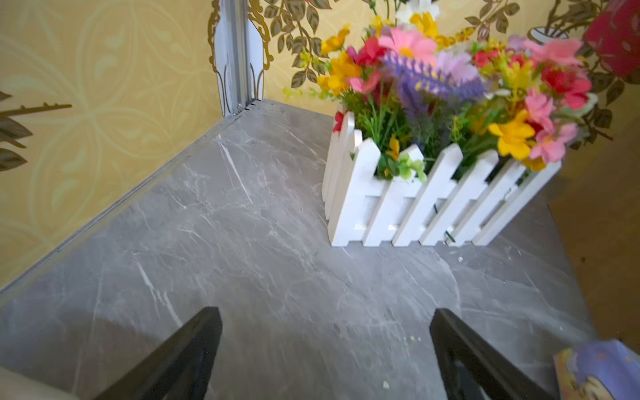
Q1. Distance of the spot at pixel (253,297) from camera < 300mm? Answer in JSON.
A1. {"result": true}

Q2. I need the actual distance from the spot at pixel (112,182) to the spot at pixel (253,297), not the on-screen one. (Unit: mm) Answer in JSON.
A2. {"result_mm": 234}

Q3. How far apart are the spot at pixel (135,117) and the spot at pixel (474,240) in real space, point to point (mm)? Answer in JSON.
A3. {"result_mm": 453}

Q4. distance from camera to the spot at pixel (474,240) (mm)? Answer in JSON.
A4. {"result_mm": 275}

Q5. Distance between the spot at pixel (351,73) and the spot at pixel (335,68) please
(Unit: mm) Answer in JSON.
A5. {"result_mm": 21}

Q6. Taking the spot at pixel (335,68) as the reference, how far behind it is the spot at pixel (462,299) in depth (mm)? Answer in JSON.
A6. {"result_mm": 43}

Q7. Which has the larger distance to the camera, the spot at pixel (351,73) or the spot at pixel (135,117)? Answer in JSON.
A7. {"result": "spot at pixel (135,117)"}

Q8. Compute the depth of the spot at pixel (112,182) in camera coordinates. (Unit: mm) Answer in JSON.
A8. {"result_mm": 273}

